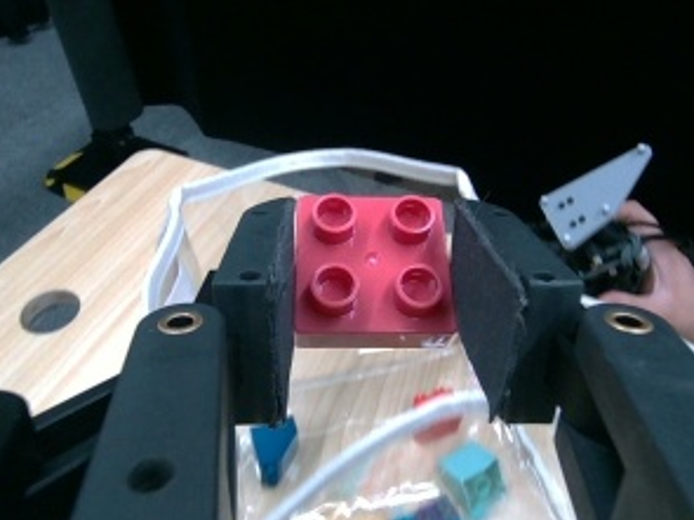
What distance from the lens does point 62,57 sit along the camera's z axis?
7.354 ft

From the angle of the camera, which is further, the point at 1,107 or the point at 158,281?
the point at 1,107

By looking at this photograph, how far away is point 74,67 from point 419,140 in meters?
1.00

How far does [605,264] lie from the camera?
37.2cm

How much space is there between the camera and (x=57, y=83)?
6.832 ft

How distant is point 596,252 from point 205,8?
4.026 feet

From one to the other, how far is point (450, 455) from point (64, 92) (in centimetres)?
221.1

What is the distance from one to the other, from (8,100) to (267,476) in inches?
87.14

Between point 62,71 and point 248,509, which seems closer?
point 248,509

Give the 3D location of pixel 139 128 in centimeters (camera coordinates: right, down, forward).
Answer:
(-70.6, -45.0, 173.4)

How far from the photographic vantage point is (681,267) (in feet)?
1.27

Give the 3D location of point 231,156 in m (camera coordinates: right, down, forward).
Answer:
(-0.372, -0.334, 1.648)

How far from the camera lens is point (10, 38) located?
2228 mm

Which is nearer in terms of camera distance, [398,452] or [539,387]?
[539,387]

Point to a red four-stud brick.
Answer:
(372,269)

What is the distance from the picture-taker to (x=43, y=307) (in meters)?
0.47

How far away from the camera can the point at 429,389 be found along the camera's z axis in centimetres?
41.5

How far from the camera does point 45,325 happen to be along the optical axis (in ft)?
1.47
